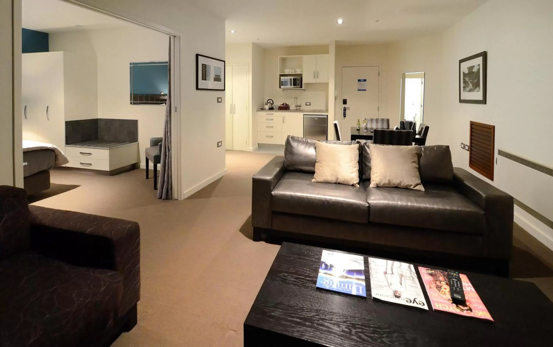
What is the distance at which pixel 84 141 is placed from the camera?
600cm

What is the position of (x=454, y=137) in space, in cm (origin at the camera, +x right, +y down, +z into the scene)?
(286, -58, 550)

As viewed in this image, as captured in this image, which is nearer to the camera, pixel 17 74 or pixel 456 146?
pixel 17 74

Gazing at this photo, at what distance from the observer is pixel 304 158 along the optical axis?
11.2 ft

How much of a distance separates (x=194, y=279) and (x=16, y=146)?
4.65ft

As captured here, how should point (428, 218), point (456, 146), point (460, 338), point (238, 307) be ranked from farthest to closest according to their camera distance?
1. point (456, 146)
2. point (428, 218)
3. point (238, 307)
4. point (460, 338)

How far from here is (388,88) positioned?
7949 mm

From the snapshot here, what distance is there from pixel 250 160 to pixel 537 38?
4977 millimetres

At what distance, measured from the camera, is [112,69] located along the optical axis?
238 inches

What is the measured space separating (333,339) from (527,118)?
10.5ft

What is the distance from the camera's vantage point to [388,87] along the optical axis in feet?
26.1

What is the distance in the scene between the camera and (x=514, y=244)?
118 inches

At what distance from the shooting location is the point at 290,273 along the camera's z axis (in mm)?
1695

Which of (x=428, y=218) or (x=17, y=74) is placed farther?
(x=428, y=218)

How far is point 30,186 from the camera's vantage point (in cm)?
419

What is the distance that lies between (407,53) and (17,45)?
687cm

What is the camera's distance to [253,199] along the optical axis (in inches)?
116

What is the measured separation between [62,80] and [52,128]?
809mm

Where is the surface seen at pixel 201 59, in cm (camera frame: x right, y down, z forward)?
(-100, -152, 458)

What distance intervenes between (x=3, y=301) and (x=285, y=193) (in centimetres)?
194

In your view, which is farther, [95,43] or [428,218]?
[95,43]

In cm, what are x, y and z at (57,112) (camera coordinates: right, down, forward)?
(-361, -101, 567)

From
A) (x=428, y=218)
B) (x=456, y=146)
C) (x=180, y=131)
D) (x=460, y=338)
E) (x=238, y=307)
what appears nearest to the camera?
(x=460, y=338)
